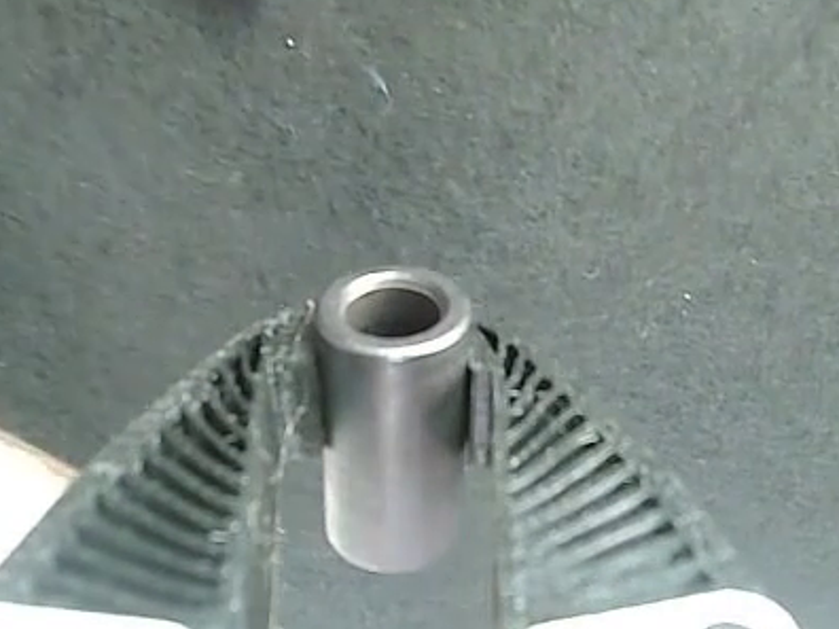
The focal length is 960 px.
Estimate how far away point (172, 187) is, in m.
0.20
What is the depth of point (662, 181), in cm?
23.2
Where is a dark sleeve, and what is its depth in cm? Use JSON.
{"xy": [386, 439], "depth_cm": 11.9}
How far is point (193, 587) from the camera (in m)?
0.09
